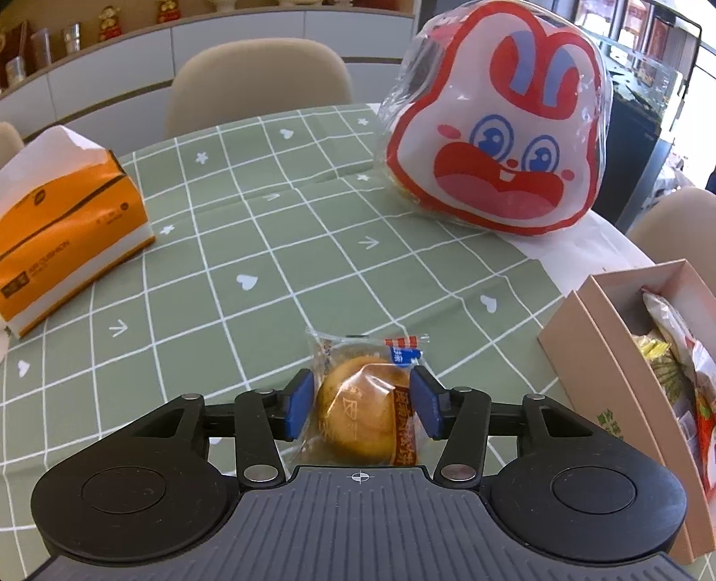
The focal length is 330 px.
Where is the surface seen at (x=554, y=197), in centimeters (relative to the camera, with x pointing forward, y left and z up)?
(25.5, -17.7, 8.8)

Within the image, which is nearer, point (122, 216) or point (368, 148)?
point (122, 216)

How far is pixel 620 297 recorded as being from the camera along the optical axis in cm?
19.5

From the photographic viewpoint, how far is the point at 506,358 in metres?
0.204

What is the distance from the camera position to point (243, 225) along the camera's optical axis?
26.7 centimetres

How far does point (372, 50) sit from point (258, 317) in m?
1.194

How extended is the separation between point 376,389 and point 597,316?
0.457ft

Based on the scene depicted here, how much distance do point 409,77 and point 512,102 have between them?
86mm

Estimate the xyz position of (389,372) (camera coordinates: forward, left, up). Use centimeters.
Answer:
(14.8, -1.4, -3.5)

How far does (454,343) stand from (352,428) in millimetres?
104

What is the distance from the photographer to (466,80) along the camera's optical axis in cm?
20.5

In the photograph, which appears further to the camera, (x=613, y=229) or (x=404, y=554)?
(x=613, y=229)

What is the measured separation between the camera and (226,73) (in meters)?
0.514

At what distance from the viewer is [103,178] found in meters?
0.190

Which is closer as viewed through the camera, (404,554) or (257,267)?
(404,554)

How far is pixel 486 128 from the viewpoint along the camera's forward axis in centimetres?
22.2

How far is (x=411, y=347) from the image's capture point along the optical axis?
171 millimetres

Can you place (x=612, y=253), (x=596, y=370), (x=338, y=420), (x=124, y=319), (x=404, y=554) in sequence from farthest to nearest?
(x=612, y=253)
(x=124, y=319)
(x=596, y=370)
(x=338, y=420)
(x=404, y=554)

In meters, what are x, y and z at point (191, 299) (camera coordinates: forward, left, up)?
(0.212, 0.115, -0.003)

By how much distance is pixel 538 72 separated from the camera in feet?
0.616

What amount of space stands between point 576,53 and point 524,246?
18.9cm

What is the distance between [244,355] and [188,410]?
110 mm

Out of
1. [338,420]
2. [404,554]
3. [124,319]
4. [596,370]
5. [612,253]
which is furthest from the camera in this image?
[612,253]
